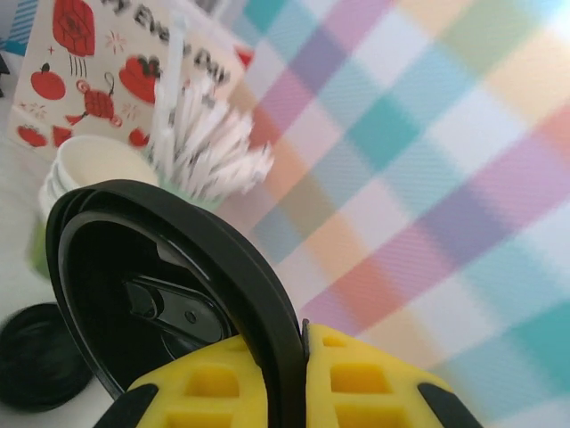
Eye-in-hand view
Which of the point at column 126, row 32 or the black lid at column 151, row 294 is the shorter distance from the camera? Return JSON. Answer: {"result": "black lid at column 151, row 294"}
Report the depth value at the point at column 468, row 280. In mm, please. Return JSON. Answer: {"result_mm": 460}
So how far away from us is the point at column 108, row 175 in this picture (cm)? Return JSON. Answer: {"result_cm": 34.6}
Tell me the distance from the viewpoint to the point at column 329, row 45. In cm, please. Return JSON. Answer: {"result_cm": 57.1}
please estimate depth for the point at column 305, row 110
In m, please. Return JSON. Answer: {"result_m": 0.603}
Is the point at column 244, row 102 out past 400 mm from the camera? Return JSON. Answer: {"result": true}
